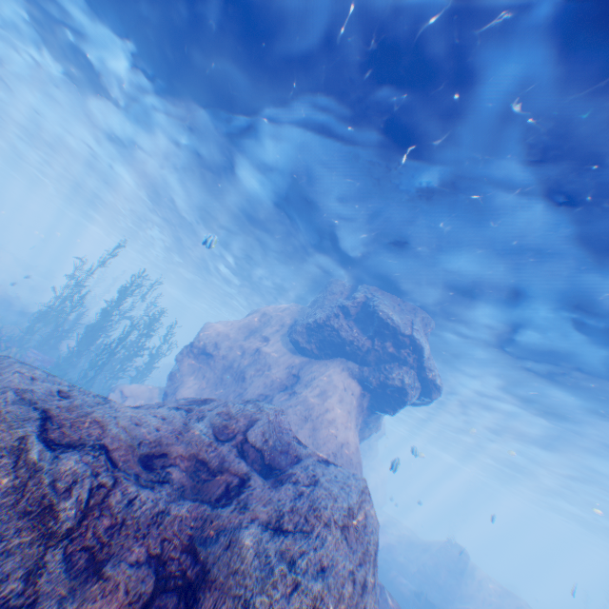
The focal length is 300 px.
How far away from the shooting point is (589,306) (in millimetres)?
9055

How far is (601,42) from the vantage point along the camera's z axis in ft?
15.2

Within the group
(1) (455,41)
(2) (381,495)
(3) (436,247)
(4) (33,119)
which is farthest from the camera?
(2) (381,495)

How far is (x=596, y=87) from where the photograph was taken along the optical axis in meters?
5.08

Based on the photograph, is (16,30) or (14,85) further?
(14,85)

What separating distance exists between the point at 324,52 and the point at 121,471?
900cm

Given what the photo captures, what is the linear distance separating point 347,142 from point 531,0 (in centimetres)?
459

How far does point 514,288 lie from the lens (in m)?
10.1

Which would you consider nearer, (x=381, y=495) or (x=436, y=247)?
(x=436, y=247)

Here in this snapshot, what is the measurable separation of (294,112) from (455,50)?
14.7 feet

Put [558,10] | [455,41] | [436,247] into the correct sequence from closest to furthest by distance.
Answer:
[558,10] < [455,41] < [436,247]

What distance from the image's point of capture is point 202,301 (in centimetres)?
5291

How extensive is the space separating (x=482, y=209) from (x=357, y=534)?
811cm

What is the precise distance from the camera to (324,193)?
11.1 metres

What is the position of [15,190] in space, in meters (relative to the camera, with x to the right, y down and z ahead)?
(-58.06, -22.86, 61.22)

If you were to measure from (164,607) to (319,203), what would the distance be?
11306 millimetres

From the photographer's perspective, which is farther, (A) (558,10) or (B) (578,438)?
(B) (578,438)

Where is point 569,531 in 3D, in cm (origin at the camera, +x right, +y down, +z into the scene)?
(4583, 3925, 5266)

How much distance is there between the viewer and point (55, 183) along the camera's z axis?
34531 millimetres

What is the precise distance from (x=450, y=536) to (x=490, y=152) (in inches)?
3664

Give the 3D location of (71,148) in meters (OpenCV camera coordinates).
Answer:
(-16.58, -11.09, 21.70)

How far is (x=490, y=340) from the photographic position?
1359 cm

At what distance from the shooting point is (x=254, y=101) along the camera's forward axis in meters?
9.20
